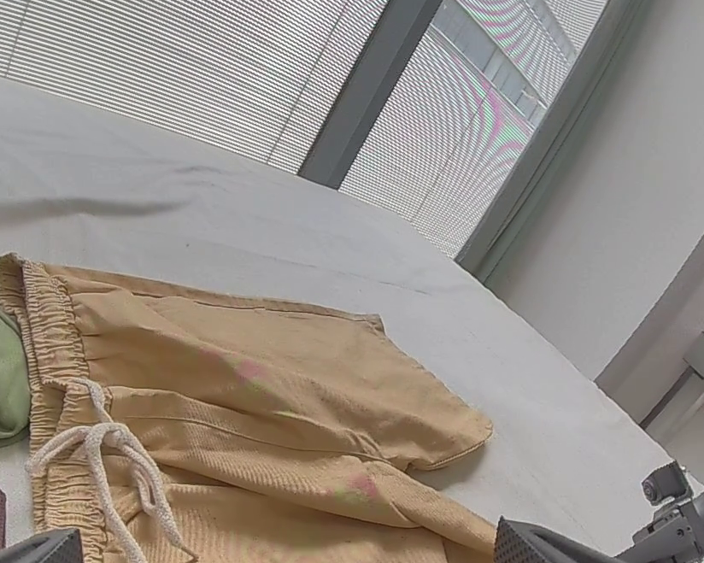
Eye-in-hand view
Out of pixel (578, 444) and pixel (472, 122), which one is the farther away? pixel (472, 122)
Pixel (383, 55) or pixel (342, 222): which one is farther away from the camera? pixel (383, 55)
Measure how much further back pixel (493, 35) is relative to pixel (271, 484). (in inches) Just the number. 54.3
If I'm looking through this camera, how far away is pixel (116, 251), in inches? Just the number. 16.5
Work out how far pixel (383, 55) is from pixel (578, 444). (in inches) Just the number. 51.3
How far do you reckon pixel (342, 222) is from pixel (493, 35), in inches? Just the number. 44.6
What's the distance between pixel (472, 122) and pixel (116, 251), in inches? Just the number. 67.4
